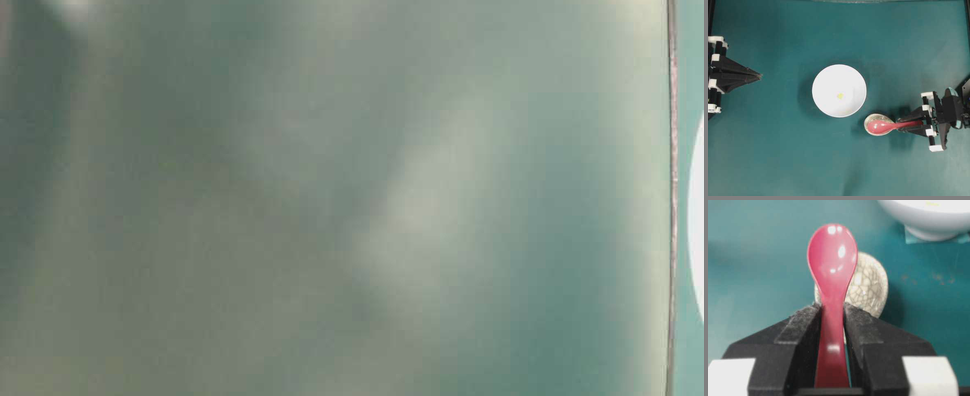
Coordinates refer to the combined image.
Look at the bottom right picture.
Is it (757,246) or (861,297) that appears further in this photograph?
(757,246)

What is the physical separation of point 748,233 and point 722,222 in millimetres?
46

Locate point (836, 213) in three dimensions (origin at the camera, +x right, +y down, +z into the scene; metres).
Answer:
(-0.001, -0.106, 0.323)

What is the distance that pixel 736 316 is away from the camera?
0.250 m

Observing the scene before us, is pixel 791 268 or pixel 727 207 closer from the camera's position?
pixel 791 268

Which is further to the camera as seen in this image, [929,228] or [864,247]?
[864,247]

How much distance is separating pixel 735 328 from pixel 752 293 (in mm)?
40

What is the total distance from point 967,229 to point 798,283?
16.2 cm

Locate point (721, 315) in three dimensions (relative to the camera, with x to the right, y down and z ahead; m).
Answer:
(-0.110, 0.014, 0.252)

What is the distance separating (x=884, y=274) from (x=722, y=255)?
18.6 centimetres

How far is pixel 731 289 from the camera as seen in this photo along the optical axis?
270 millimetres

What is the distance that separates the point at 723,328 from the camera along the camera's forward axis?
24.4 centimetres

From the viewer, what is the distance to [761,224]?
32.3cm

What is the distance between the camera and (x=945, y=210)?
20.4 cm

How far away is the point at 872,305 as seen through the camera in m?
0.224

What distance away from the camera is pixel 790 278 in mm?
271

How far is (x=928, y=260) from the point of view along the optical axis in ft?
0.883

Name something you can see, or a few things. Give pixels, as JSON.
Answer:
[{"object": "soup spoon", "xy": [831, 277]}]
